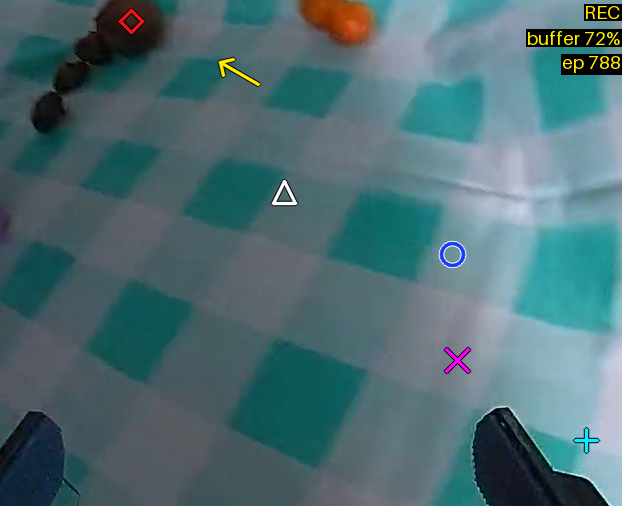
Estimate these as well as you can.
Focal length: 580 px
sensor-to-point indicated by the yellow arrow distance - 50 cm.
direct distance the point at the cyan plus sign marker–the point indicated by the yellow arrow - 42 cm.
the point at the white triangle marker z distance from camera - 38 cm.
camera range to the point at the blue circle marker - 32 cm.
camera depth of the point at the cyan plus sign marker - 24 cm.
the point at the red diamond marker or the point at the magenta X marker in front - The point at the magenta X marker.
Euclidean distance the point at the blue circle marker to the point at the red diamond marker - 39 cm.
